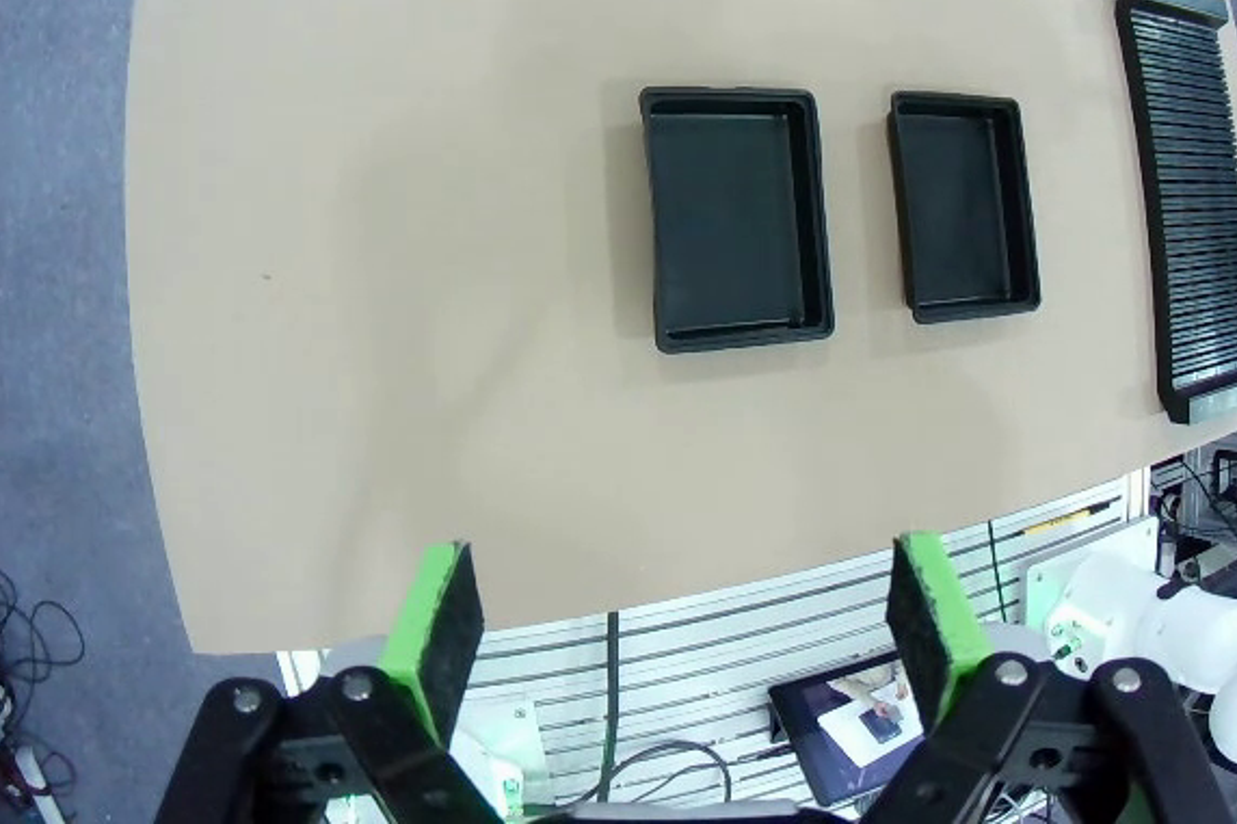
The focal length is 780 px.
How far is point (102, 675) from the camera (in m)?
1.136
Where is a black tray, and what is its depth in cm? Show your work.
Pixel: (742, 277)
Endpoints: (655, 221), (823, 210)
Apparent size = √((823 − 655)² + (221 − 210)²) = 168 px
Real size ≈ 12.8 cm
Depth = focal length × real size ÷ apparent size = 780 × 12.8 ÷ 168 = 59.4 cm
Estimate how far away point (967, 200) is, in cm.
65.3
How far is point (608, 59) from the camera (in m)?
0.560
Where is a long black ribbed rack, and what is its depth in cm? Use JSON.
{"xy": [1209, 375], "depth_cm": 73.2}
